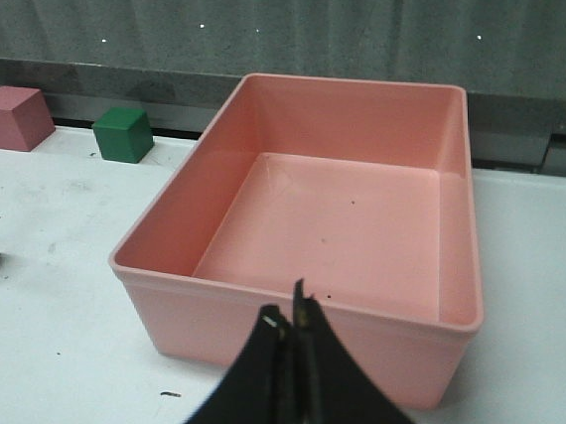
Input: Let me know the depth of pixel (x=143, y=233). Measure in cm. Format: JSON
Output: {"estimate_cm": 36.5}
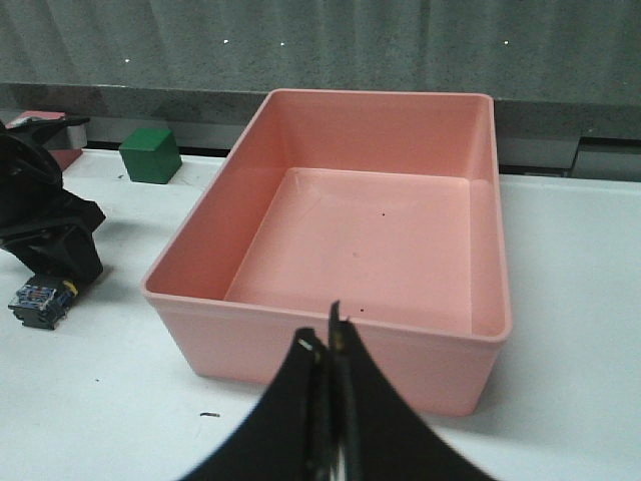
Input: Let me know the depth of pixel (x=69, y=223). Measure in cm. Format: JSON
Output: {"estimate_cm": 42.9}
